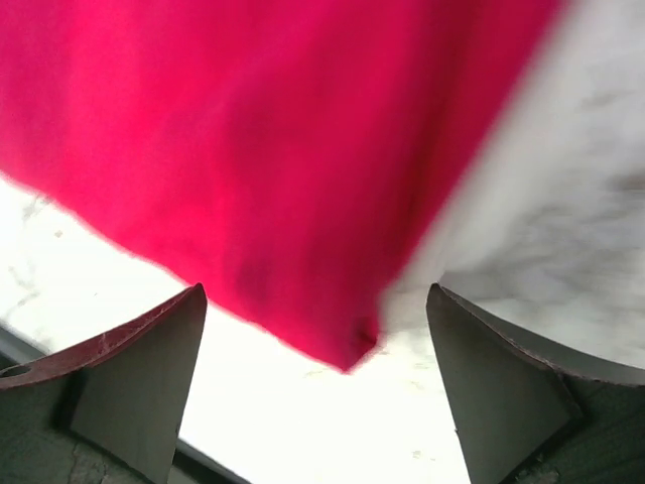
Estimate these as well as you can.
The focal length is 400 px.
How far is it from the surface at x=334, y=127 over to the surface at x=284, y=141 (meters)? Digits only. 0.022
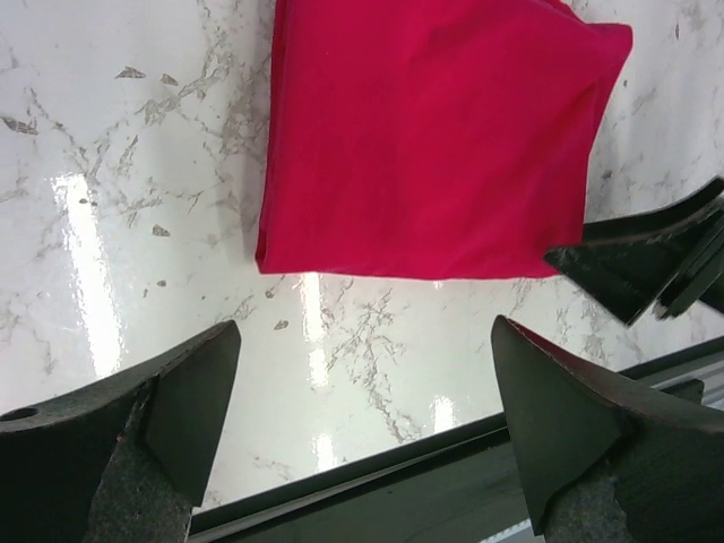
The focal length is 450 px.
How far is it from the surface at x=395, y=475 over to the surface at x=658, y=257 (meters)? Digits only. 0.285
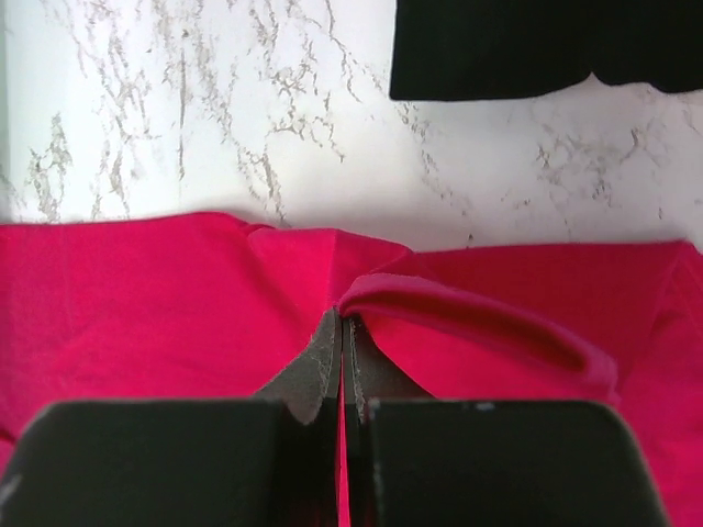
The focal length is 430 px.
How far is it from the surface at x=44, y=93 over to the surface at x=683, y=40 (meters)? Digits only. 0.448
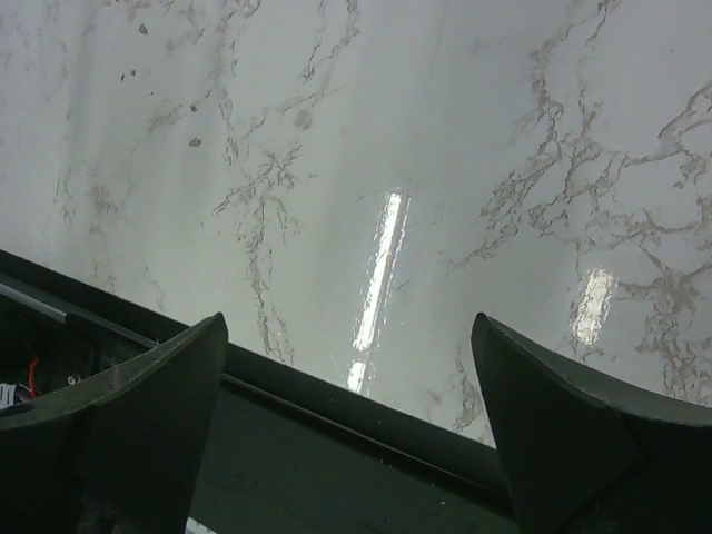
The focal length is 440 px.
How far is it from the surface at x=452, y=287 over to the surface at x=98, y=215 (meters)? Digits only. 0.305
